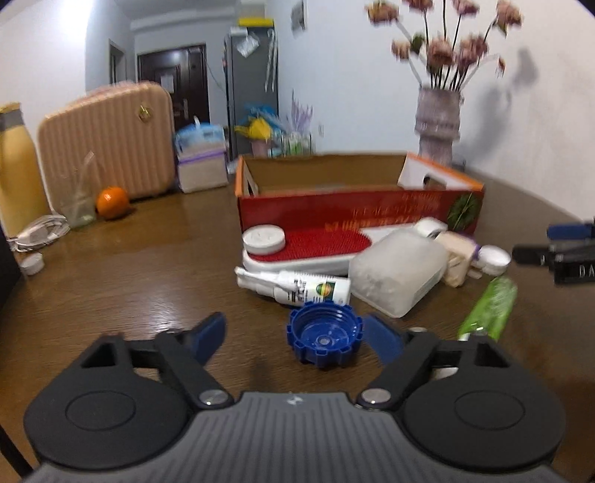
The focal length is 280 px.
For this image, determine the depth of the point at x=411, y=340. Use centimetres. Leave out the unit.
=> 9.4
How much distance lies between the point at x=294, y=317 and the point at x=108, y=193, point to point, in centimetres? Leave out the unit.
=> 41.9
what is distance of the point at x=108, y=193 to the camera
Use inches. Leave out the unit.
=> 15.8
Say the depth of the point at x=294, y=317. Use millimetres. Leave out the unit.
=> 190
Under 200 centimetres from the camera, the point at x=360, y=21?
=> yes
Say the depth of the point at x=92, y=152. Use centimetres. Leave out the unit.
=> 40.1
